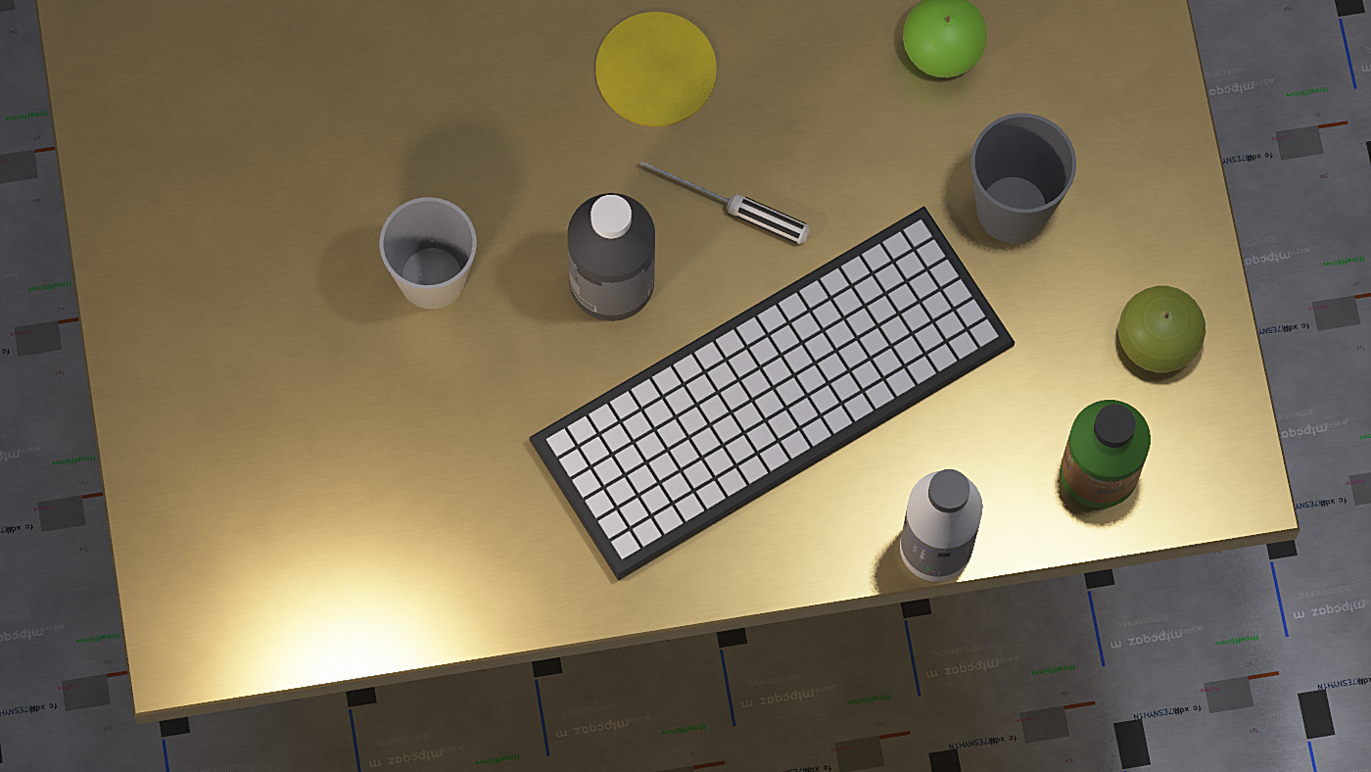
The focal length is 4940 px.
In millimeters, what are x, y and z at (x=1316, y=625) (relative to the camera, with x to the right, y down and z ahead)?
(571, 216, 4470)

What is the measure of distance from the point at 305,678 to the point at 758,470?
1.241 ft

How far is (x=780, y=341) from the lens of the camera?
12.456 ft

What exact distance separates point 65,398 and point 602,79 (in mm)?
857

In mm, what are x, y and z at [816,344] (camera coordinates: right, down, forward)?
(100, -32, 3796)

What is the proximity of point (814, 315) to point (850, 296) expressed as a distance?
0.03m

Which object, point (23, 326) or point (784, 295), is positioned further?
point (23, 326)

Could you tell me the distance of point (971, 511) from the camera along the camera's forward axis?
3643mm

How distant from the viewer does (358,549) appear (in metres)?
3.76

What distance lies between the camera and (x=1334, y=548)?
4492mm

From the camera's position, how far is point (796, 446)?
3772 millimetres

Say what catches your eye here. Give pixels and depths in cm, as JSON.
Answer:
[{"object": "bottle", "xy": [611, 257], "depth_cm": 370.0}, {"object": "screwdriver", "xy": [754, 213], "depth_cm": 382.8}]

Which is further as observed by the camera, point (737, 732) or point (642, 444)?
point (737, 732)

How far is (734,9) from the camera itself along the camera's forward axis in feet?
12.78

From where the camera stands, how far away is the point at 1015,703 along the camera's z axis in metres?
4.45

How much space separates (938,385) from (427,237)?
0.41 metres

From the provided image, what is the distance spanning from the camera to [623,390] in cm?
378.7

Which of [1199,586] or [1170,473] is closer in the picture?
[1170,473]
